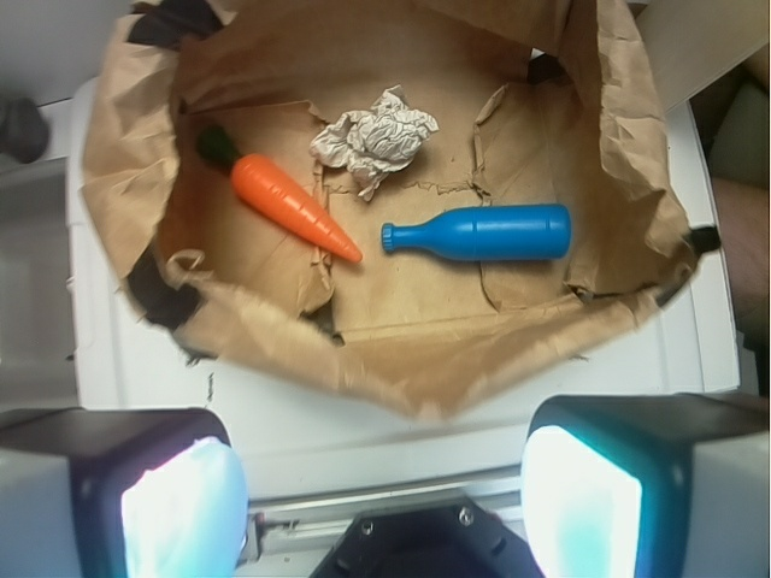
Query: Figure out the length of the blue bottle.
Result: around 10.9cm
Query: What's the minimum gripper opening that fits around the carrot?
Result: around 2.7cm
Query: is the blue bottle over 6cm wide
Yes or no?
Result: no
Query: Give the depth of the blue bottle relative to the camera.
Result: around 22.7cm
